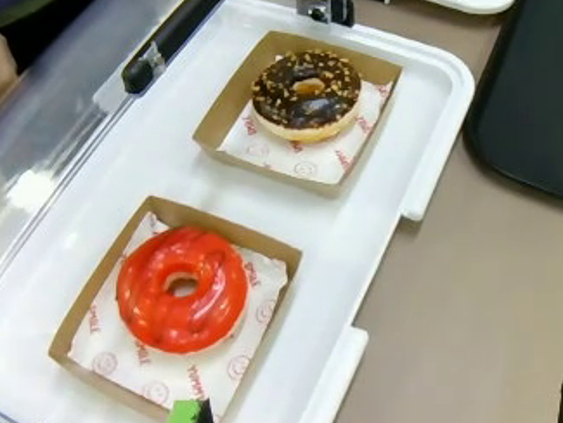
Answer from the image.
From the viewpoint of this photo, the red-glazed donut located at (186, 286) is 17 inches away.
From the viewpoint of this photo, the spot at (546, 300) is 17 inches away.
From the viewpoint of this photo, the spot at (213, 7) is 13 inches away.
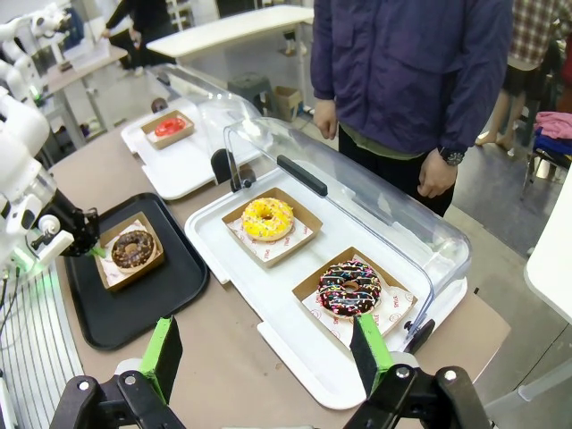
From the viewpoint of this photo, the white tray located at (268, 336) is 17 inches away.
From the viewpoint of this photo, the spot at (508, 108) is 72 inches away.
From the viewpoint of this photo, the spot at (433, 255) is 13 inches away.
